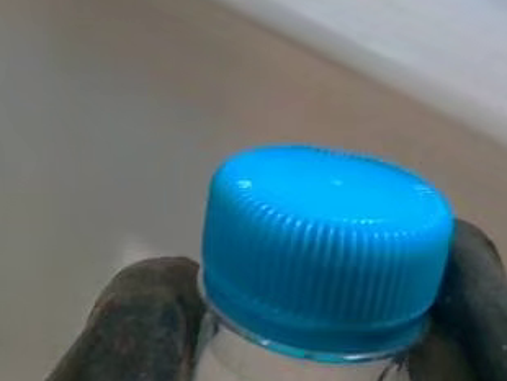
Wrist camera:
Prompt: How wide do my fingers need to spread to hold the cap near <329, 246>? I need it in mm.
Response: Around 28 millimetres across.

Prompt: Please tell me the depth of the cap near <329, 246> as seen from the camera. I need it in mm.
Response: The depth is 68 millimetres.

